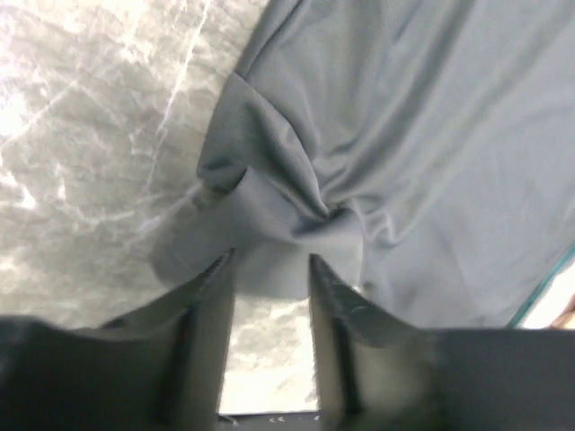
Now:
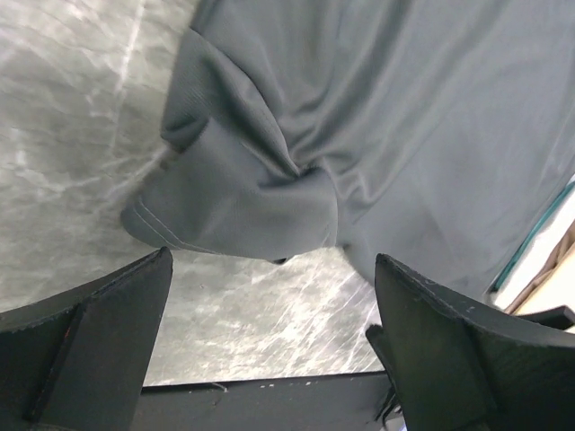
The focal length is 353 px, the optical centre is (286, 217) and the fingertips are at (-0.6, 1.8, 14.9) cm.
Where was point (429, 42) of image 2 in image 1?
[464, 87]
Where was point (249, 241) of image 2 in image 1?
[277, 277]
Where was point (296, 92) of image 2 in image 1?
[331, 134]
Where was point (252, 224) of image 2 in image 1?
[278, 262]
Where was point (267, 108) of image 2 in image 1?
[304, 151]
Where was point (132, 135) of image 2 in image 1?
[169, 172]
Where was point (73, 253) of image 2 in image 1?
[100, 285]
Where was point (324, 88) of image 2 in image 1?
[359, 130]
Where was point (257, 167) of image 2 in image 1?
[289, 208]
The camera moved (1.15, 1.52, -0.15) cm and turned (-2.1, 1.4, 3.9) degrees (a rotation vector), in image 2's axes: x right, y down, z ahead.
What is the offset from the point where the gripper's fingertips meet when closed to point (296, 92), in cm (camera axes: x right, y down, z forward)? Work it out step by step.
Same point in image 1: (331, 134)
Lens distortion: small
Without the rotation = (331, 134) rotated by (2.1, -1.4, -3.9) degrees = (316, 118)
Parallax in y = 118 - 92 = 26 px
Pixels from centre = 118 - 217 = -99 px
Depth = (focal length * move down - pixels from centre * move ahead) / parallax = (353 * 1.52 - (-99) * (-0.15)) / 26 = (536.56 - 14.85) / 26 = 521.71 / 26 = 20.1 cm
Right of the camera = (x - centre x) * depth / focal length = (296 - 286) * 20.1 / 353 = 0.6 cm
Down from the camera = (y - centre y) * depth / focal length = (92 - 217) * 20.1 / 353 = -7.1 cm
From the fingertips = (right, down, depth) - fingertips = (0.6, -7.1, 20.1) - (-0.6, 1.8, 14.9) = (1.2, -8.9, 5.2) cm
Between the fingers? no
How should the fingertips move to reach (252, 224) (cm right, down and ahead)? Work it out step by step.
Same point in image 1: (278, 262)
Lens distortion: small
Without the rotation = (278, 262) rotated by (2.1, -1.4, -3.9) degrees = (272, 250)
Parallax in y = 250 - 224 = 26 px
Pixels from centre = 250 - 217 = 33 px
Depth = (focal length * move down - pixels from centre * move ahead) / parallax = (353 * 1.52 - 33 * (-0.15)) / 26 = (536.56 - (-4.95)) / 26 = 541.51 / 26 = 20.8 cm
Right of the camera = (x - centre x) * depth / focal length = (252 - 286) * 20.8 / 353 = -2.0 cm
Down from the camera = (y - centre y) * depth / focal length = (224 - 217) * 20.8 / 353 = 0.4 cm
From the fingertips = (right, down, depth) - fingertips = (-2.0, 0.4, 20.8) - (-0.6, 1.8, 14.9) = (-1.4, -1.4, 5.9) cm
Between the fingers? no
